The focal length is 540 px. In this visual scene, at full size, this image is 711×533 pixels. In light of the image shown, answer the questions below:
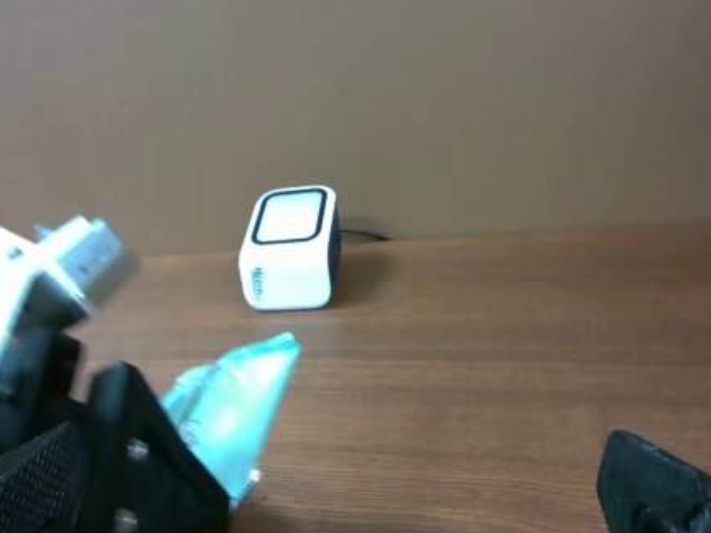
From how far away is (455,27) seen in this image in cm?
53.0

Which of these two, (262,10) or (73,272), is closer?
(73,272)

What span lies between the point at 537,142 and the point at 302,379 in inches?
13.96

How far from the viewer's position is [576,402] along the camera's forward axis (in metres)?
0.367

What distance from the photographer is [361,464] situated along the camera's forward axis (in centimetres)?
34.2

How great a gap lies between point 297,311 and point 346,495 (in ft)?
0.766

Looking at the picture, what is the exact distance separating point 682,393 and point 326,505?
9.66 inches

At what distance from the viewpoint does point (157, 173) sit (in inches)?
25.96

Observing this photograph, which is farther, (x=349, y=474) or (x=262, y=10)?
(x=262, y=10)

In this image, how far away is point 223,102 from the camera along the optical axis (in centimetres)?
60.4

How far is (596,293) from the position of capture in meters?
0.485

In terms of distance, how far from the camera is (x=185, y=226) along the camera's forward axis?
0.690m

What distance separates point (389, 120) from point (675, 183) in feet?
1.019

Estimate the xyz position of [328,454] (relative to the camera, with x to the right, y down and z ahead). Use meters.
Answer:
(-0.018, 0.124, 0.353)

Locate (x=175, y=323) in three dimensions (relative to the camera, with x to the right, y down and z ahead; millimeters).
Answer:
(-185, 58, 542)

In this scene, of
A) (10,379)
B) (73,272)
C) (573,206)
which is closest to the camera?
(10,379)

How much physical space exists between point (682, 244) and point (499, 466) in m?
0.356

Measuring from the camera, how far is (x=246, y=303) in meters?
0.561

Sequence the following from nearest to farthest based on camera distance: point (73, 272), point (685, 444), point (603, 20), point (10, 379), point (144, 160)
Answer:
point (10, 379) < point (73, 272) < point (685, 444) < point (603, 20) < point (144, 160)

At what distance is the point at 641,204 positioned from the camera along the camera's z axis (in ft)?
1.922

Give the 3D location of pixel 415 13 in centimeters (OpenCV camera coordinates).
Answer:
(6.0, -25.2, 52.9)

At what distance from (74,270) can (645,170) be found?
568mm

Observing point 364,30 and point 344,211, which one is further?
point 344,211
